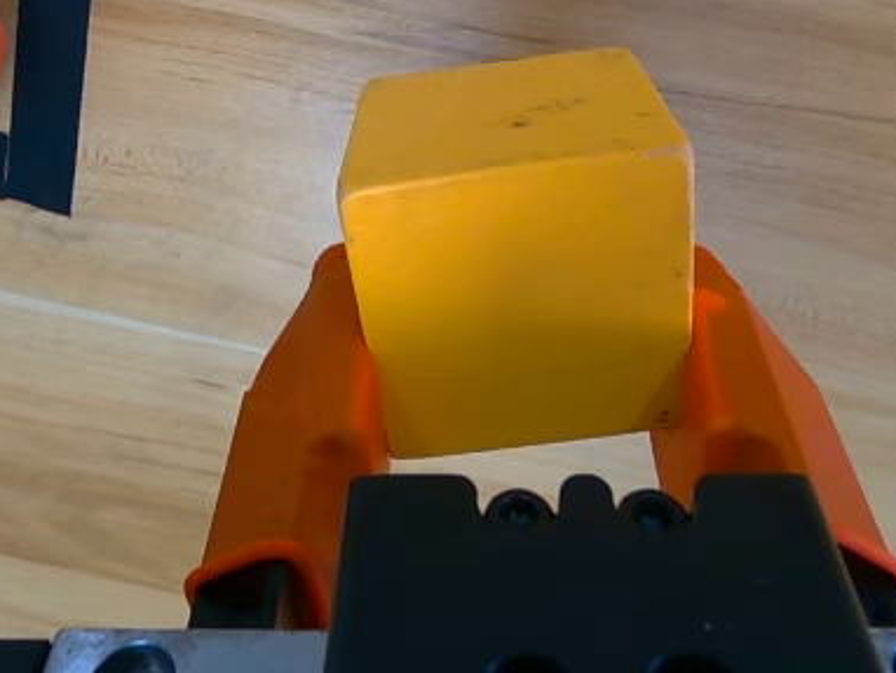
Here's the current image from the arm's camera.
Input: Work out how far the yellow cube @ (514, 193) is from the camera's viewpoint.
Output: Approximately 4.3 in
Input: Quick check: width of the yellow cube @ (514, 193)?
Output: Approximately 1.7 in
